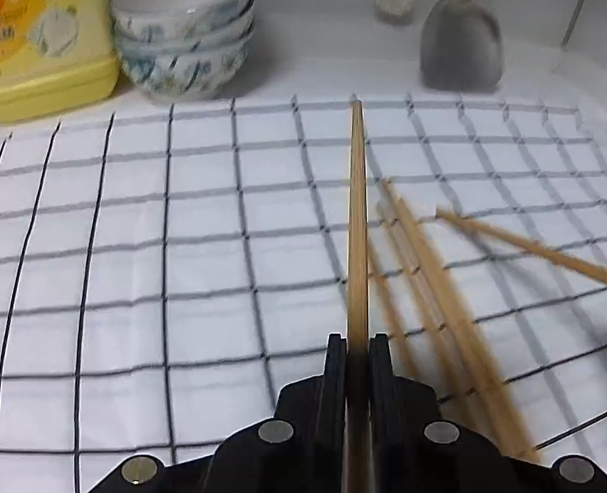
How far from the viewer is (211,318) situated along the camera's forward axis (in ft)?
0.69

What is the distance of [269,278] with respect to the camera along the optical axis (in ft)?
0.75

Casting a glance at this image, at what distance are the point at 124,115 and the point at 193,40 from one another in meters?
0.08

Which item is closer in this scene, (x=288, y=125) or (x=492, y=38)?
(x=288, y=125)

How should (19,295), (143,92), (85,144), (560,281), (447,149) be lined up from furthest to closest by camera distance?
1. (143,92)
2. (447,149)
3. (85,144)
4. (560,281)
5. (19,295)

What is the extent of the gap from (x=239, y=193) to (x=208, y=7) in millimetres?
132

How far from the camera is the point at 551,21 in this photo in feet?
1.45

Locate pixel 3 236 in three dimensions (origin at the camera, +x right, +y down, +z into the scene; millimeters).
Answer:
(-192, -5, 230)

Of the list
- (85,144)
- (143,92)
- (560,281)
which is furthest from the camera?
(143,92)

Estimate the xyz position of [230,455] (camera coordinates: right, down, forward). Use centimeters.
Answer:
(-1.4, 3.7, 7.1)

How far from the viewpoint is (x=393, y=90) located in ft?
1.27

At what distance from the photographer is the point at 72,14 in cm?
26.7

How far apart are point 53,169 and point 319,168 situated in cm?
18.7

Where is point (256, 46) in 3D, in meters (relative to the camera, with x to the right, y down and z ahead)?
(-0.050, -0.196, 0.400)

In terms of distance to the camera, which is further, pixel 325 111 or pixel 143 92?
pixel 143 92

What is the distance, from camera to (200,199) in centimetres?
26.4

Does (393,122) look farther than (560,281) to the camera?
Yes

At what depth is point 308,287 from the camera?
0.745 feet

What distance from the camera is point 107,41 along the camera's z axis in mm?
297

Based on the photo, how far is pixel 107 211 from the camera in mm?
252

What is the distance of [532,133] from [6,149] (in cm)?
43.5

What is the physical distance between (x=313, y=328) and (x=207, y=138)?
158 millimetres

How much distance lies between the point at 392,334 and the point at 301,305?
0.05 m
